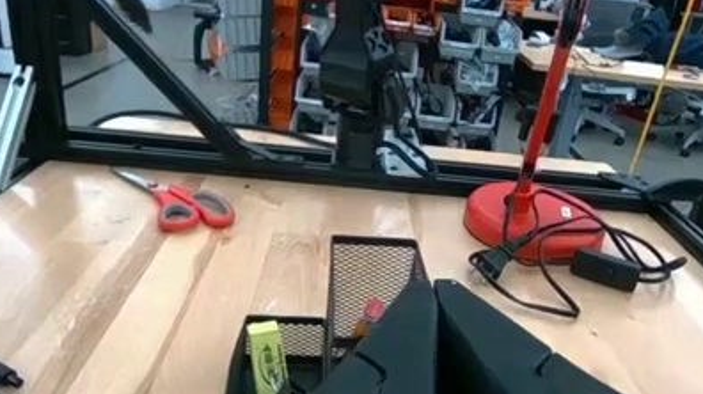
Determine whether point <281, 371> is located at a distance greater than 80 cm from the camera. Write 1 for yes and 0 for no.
0
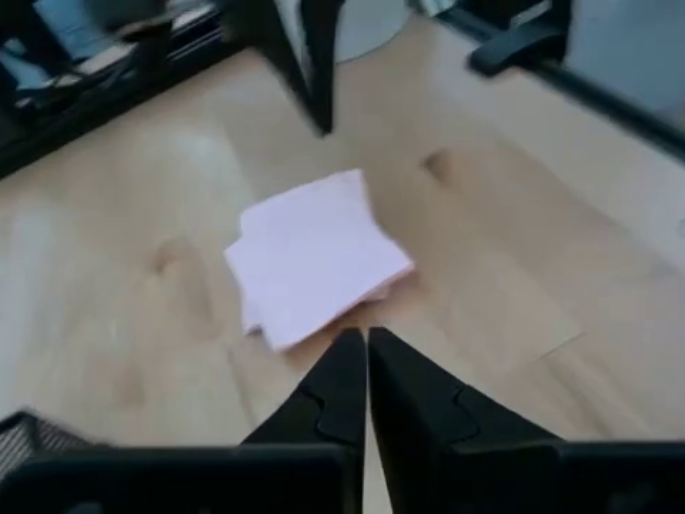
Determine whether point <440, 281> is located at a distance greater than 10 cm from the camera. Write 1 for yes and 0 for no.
1
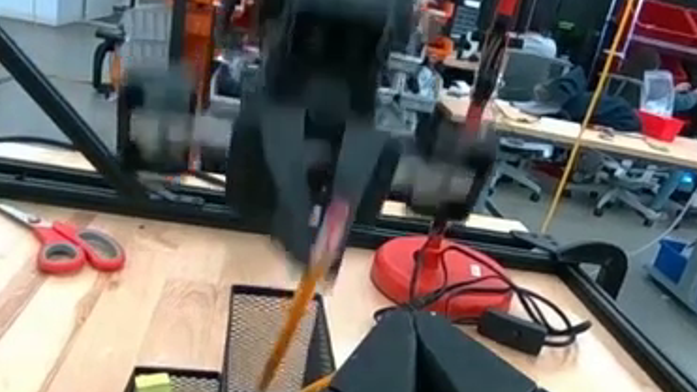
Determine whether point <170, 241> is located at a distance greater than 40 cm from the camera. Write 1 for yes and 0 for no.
1
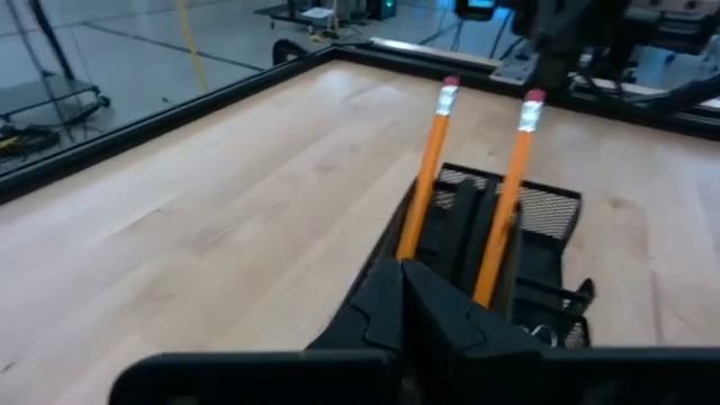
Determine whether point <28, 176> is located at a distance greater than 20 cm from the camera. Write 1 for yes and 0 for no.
1
